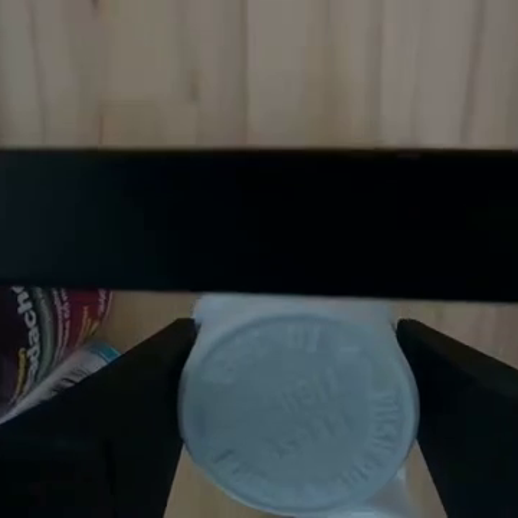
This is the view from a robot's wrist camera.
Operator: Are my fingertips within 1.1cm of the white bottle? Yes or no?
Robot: no
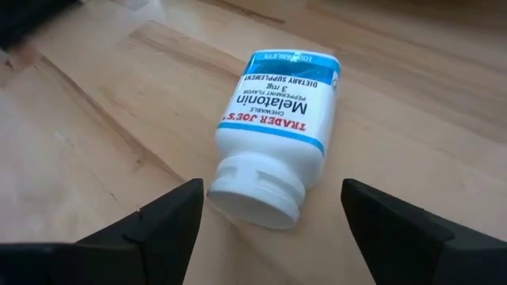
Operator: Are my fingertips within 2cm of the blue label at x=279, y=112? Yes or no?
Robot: no
